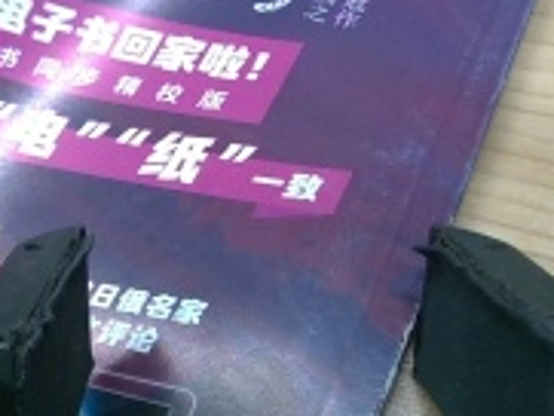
The cover at pixel 163,172 is more remote from the camera than the spot at pixel 78,310 by 46 mm.
Relative to the camera, the spot at pixel 549,126 sits at a depth of 139 mm.
From the viewpoint of this photo, the spot at pixel 500,93 is 137 mm away.
The spot at pixel 169,99 appears at a camera distance of 145 mm.
Going straight from the spot at pixel 169,99 to the cover at pixel 163,172 covers 20 mm.
